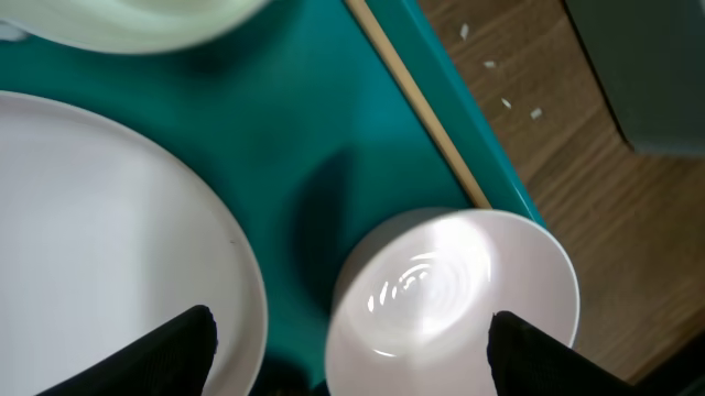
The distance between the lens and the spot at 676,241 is 23.2 cm.
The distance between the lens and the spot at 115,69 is 14.4 cm.
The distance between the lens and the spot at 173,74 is 14.9 cm.
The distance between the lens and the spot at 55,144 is 14.3 cm.
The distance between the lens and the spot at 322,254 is 18.2 cm.
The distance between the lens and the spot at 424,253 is 19.0 cm.
